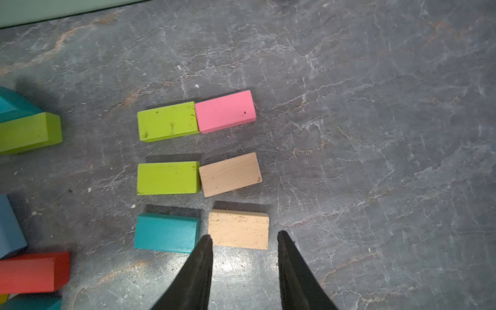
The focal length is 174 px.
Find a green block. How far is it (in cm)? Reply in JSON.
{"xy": [167, 120], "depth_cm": 18.0}
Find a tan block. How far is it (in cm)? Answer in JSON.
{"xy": [230, 173], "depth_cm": 17.5}
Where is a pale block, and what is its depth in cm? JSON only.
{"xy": [238, 228], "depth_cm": 17.1}
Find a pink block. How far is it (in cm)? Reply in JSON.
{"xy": [225, 112], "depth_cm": 18.0}
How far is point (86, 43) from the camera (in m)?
0.207
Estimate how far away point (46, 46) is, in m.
0.208
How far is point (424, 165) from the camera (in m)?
0.185
